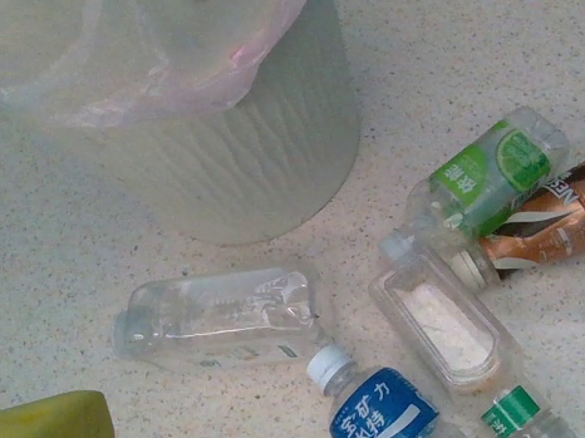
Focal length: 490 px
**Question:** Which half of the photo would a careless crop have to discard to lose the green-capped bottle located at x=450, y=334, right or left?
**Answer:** Right.

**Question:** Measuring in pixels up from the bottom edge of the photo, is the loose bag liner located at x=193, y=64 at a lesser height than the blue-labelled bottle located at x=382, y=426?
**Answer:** No.

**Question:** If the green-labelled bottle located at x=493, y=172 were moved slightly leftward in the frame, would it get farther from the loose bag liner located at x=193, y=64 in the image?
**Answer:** No.

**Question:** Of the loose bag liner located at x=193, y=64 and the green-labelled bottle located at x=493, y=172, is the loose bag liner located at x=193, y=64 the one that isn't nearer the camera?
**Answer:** No.

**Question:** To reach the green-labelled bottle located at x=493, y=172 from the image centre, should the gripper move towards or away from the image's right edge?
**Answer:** Towards.

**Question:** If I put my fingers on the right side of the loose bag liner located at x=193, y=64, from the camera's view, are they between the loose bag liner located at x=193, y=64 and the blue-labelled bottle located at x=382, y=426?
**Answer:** Yes.

